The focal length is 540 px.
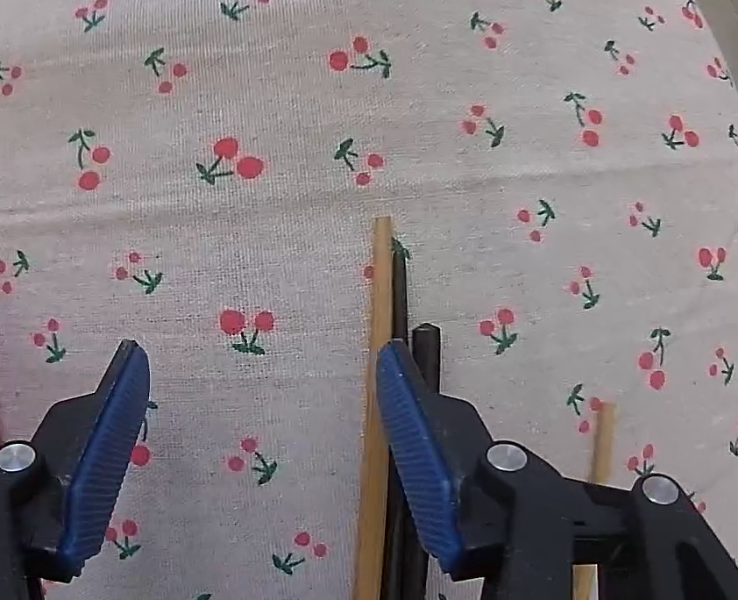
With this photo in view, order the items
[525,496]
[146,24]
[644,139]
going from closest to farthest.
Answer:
[525,496] < [146,24] < [644,139]

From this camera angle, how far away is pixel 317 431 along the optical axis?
5.41 inches

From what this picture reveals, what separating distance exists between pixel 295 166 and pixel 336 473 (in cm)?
8.2

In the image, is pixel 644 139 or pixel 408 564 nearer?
pixel 408 564

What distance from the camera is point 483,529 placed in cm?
7.4

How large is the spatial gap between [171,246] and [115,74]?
0.055 m

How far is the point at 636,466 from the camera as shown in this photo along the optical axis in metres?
0.149

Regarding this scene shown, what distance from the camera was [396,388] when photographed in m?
0.108

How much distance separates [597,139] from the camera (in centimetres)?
15.6

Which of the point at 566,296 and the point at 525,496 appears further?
the point at 566,296

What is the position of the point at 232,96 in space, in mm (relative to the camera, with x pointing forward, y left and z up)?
(139, 37, 56)

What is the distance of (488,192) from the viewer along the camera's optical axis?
0.489 ft

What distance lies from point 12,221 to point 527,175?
0.497 feet

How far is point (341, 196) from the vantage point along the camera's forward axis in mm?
143

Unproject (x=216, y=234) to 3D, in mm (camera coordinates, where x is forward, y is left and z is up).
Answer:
(138, 40, 17)

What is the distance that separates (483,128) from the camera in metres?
0.150

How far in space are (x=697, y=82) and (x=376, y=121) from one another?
132 millimetres

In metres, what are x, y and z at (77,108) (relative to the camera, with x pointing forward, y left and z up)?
(0.133, 0.084, 0.055)

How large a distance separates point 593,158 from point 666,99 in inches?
1.80

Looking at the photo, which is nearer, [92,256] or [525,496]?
[525,496]

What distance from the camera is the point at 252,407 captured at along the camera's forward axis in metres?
0.136

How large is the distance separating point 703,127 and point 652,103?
2.5cm

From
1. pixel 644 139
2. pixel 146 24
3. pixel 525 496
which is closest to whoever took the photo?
pixel 525 496
